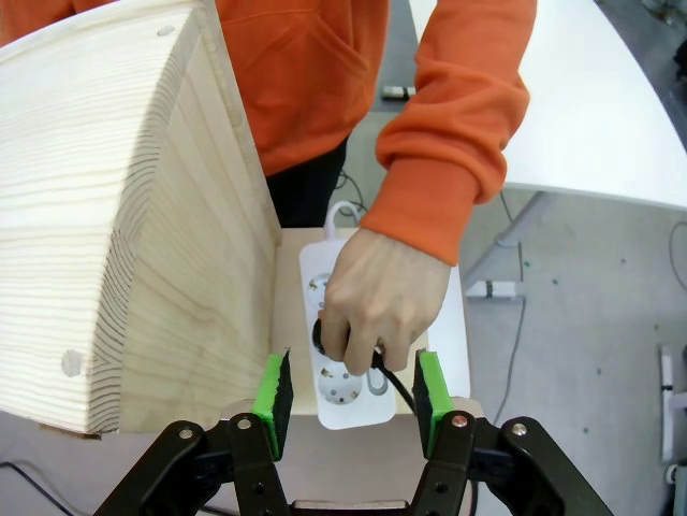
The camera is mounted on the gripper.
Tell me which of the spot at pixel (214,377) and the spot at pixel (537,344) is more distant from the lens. the spot at pixel (537,344)
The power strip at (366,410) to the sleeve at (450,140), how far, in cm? approx. 23.0 centimeters
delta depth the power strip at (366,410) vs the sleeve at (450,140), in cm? approx. 7.3 centimeters
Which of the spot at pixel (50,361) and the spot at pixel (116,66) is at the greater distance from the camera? the spot at pixel (116,66)
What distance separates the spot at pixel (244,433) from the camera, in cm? approx. 9.8 centimeters
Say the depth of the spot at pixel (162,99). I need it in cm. approx. 12.9 centimeters
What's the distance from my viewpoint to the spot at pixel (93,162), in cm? approx. 11.4 centimeters
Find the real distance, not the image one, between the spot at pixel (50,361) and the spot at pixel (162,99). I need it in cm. approx. 10.2 centimeters
